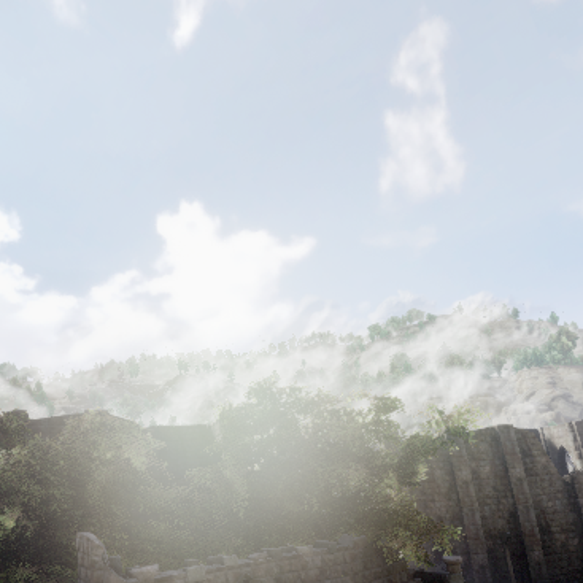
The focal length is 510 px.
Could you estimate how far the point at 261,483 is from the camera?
66.9ft

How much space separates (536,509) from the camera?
134 ft

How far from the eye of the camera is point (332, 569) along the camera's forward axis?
17479mm

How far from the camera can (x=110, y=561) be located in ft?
44.2

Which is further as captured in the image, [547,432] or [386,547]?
[547,432]

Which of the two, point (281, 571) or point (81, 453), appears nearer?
point (281, 571)

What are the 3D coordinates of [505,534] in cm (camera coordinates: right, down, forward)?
(1470, 1761, 3685)

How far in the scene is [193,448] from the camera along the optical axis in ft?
124

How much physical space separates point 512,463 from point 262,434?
99.3 ft

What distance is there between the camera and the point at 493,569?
38.4 m

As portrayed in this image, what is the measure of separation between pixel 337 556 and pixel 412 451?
6625mm

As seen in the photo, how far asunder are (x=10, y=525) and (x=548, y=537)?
4030 centimetres

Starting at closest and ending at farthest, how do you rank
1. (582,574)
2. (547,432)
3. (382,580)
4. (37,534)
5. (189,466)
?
1. (37,534)
2. (382,580)
3. (189,466)
4. (582,574)
5. (547,432)

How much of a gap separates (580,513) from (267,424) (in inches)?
1288

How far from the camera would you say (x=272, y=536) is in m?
21.3

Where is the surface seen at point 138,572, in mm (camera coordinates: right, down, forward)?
(-4349, 8116, 13176)

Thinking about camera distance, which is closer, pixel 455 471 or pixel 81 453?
pixel 81 453

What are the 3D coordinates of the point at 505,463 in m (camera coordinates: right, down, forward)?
(16.22, 13.96, 41.35)

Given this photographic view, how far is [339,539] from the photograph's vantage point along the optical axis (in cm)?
1868

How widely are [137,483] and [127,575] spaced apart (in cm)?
320

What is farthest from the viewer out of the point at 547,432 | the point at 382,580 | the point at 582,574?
the point at 547,432

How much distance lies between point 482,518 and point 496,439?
20.6 ft

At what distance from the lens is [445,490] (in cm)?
3996
